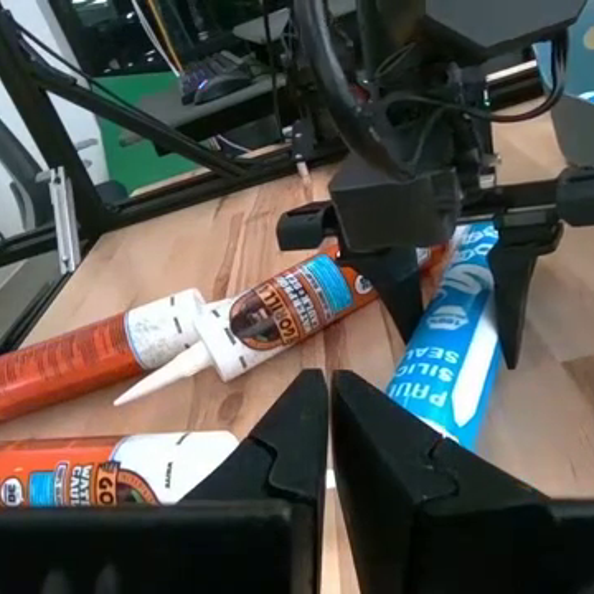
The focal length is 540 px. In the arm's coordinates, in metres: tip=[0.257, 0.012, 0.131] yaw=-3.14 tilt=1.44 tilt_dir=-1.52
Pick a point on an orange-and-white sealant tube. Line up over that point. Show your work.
Orange-and-white sealant tube: pixel (253, 324)
Where the gripper would land: below the image
Offset right in the image ≈ -0.069 m
Offset up in the image ≈ 0.223 m
Image right, in the arm's axes = (cos(yaw), sin(yaw)) = (cos(-3.14), sin(-3.14)) = (-1.000, -0.002)
Image up, in the arm's axes = (-sin(yaw), cos(yaw)) = (0.002, -1.000)
Move = offset right × image right + offset up × image up = -0.069 × (-1.000, -0.002) + 0.223 × (0.002, -1.000) = (0.069, -0.223) m
New position = tip + move = (0.257, 0.012) + (0.069, -0.223) = (0.326, -0.211) m
Length of the move = √(0.069² + (-0.223)²) = 0.233 m
Already lined up (within 0.02 m)? 0.233 ≥ 0.02, so no
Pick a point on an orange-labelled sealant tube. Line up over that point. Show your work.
Orange-labelled sealant tube: pixel (139, 469)
Where the gripper would land: below the image
Offset right in the image ≈ -0.122 m
Offset up in the image ≈ 0.107 m
Image right, in the arm's axes = (cos(yaw), sin(yaw)) = (cos(-3.14), sin(-3.14)) = (-1.000, -0.002)
Image up, in the arm's axes = (-sin(yaw), cos(yaw)) = (0.002, -1.000)
Move = offset right × image right + offset up × image up = -0.122 × (-1.000, -0.002) + 0.107 × (0.002, -1.000) = (0.122, -0.107) m
New position = tip + move = (0.257, 0.012) + (0.122, -0.107) = (0.379, -0.095) m
Length of the move = √(0.122² + (-0.107)²) = 0.162 m
Already lined up (within 0.02 m)? 0.162 ≥ 0.02, so no
